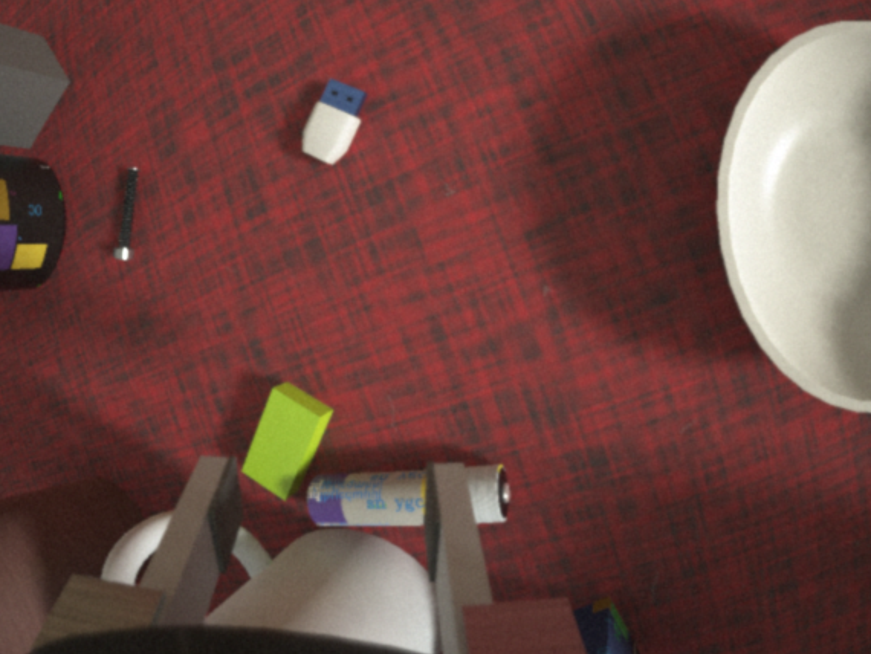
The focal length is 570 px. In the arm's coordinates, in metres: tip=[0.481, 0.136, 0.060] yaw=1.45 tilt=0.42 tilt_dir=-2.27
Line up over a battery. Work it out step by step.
Battery: pixel (399, 497)
Where the gripper would land: (428, 403)
Gap right in the picture ≈ -0.004 m
Gap up in the picture ≈ -0.027 m
Picture right, in the arm's axes = (cos(yaw), sin(yaw)) = (cos(1.45), sin(1.45)) = (0.121, 0.993)
Picture up, in the arm's axes = (-sin(yaw), cos(yaw)) = (-0.993, 0.121)
Move = gap right × picture right + gap up × picture up = -0.004 × (0.121, 0.993) + (-0.027) × (-0.993, 0.121) = (0.026, -0.007) m
Goal = tip + move = (0.481, 0.136) + (0.026, -0.007) = (0.507, 0.129) m
Length of the move = √(0.026² + (-0.007)²) = 0.027 m
Lined up already (within 0.02 m)? 0.027 ≥ 0.02, so no
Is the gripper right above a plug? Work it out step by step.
Plug: pixel (333, 121)
Where the gripper would land: (428, 403)
Gap right in the picture ≈ -0.032 m
Gap up in the picture ≈ 0.092 m
Picture right, in the arm's axes = (cos(yaw), sin(yaw)) = (cos(1.45), sin(1.45)) = (0.121, 0.993)
Picture up, in the arm's axes = (-sin(yaw), cos(yaw)) = (-0.993, 0.121)
Move = gap right × picture right + gap up × picture up = -0.032 × (0.121, 0.993) + 0.092 × (-0.993, 0.121) = (-0.095, -0.021) m
Goal = tip + move = (0.481, 0.136) + (-0.095, -0.021) = (0.386, 0.115) m
Length of the move = √((-0.095)² + (-0.021)²) = 0.097 m
Lined up (within 0.02 m)? 0.097 ≥ 0.02, so no
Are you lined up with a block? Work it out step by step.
Block: pixel (286, 439)
Where the gripper would land: (428, 403)
Gap right in the picture ≈ -0.048 m
Gap up in the picture ≈ -0.016 m
Picture right, in the arm's axes = (cos(yaw), sin(yaw)) = (cos(1.45), sin(1.45)) = (0.121, 0.993)
Picture up, in the arm's axes = (-sin(yaw), cos(yaw)) = (-0.993, 0.121)
Move = gap right × picture right + gap up × picture up = -0.048 × (0.121, 0.993) + (-0.016) × (-0.993, 0.121) = (0.010, -0.050) m
Goal = tip + move = (0.481, 0.136) + (0.010, -0.050) = (0.491, 0.086) m
Length of the move = √(0.010² + (-0.050)²) = 0.051 m
Lined up (within 0.02 m)? 0.051 ≥ 0.02, so no
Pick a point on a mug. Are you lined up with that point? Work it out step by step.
Mug: pixel (314, 586)
Where the gripper would land: (428, 403)
Gap right in the picture ≈ -0.024 m
Gap up in the picture ≈ -0.052 m
Picture right, in the arm's axes = (cos(yaw), sin(yaw)) = (cos(1.45), sin(1.45)) = (0.121, 0.993)
Picture up, in the arm's axes = (-sin(yaw), cos(yaw)) = (-0.993, 0.121)
Move = gap right × picture right + gap up × picture up = -0.024 × (0.121, 0.993) + (-0.052) × (-0.993, 0.121) = (0.049, -0.030) m
Goal = tip + move = (0.481, 0.136) + (0.049, -0.030) = (0.530, 0.106) m
Length of the move = √(0.049² + (-0.030)²) = 0.057 m
Lined up (within 0.02 m)? 0.057 ≥ 0.02, so no
